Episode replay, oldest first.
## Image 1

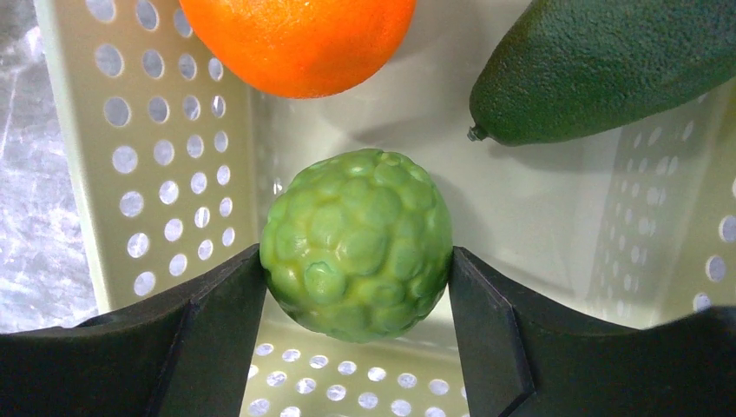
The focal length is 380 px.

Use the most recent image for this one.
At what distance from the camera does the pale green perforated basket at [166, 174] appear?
Somewhere near 5.3 inches.
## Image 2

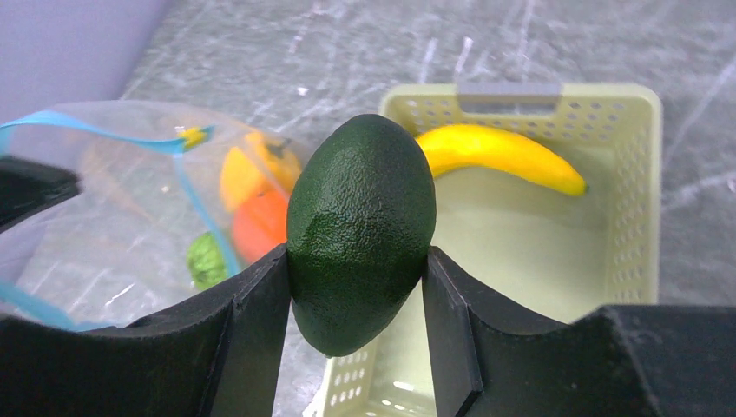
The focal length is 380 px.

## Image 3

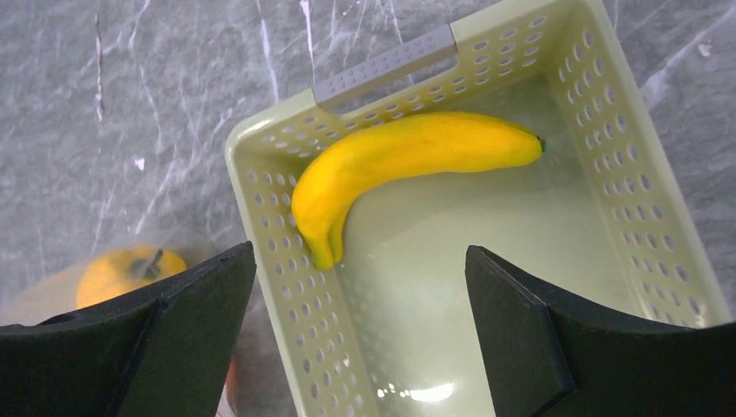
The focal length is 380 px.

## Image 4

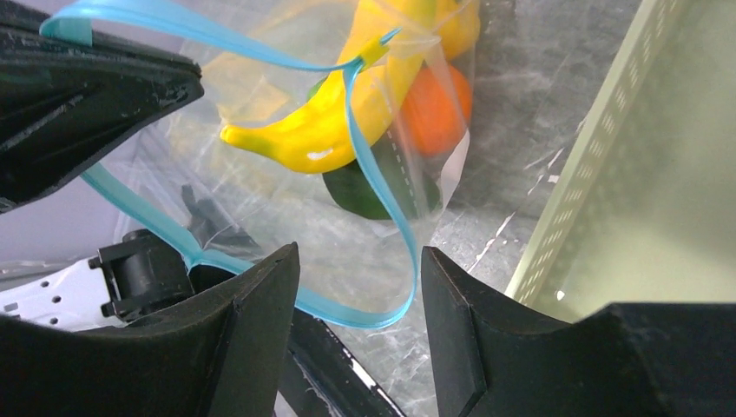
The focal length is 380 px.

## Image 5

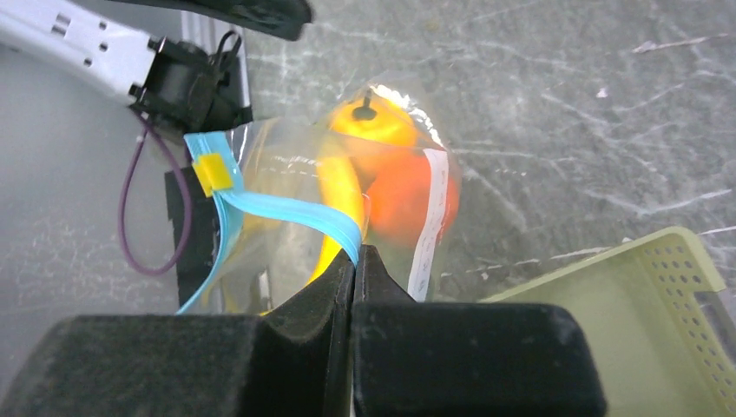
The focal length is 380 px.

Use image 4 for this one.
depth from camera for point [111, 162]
The depth is 24.2 inches.
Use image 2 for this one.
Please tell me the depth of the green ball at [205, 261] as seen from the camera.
Roughly 14.4 inches.
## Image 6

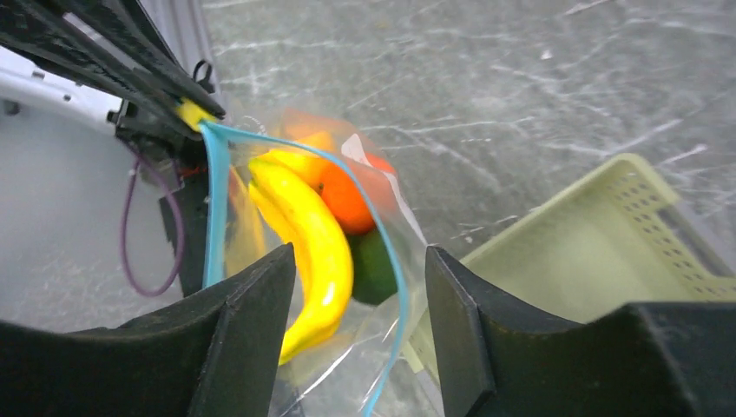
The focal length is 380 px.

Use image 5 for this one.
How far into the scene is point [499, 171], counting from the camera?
It's 17.6 inches away.
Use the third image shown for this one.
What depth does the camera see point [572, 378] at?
2.7 inches, roughly.
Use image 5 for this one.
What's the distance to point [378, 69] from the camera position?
Around 19.2 inches.
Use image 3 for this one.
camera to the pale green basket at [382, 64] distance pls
I'd estimate 7.8 inches.
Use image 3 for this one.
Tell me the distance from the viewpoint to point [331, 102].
The camera is 8.3 inches from point [331, 102].
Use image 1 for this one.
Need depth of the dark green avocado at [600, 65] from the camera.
Somewhere near 3.9 inches.
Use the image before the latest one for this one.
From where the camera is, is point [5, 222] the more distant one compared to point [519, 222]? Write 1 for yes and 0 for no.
1
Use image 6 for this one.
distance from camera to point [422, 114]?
About 19.5 inches.
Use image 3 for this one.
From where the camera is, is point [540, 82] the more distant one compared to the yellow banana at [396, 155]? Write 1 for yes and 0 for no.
1
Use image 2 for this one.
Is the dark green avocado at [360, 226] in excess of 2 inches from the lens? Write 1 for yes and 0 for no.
1
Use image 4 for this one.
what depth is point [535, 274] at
Approximately 9.7 inches.
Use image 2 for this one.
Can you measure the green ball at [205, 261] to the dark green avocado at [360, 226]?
11.7 inches or so.
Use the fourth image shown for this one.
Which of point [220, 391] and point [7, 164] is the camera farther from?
Point [7, 164] sits farther back.
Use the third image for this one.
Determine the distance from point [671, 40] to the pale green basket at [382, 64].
Straight line: 7.3 inches.
